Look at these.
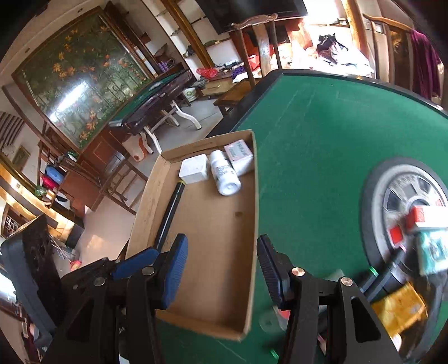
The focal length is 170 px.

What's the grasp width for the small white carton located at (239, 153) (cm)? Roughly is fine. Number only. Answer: 3
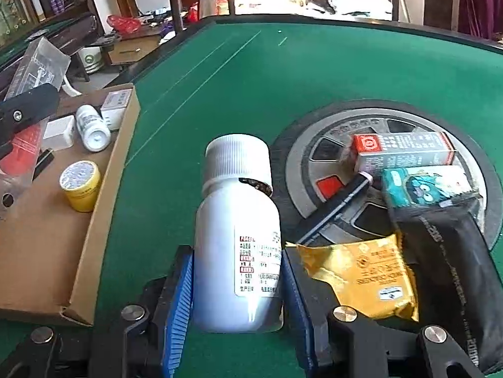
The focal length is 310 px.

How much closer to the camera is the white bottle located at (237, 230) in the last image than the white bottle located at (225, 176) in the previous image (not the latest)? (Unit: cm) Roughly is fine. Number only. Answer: 14
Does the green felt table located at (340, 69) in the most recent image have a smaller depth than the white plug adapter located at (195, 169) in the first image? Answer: No
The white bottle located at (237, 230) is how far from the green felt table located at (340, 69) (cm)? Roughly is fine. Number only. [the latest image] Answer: 38
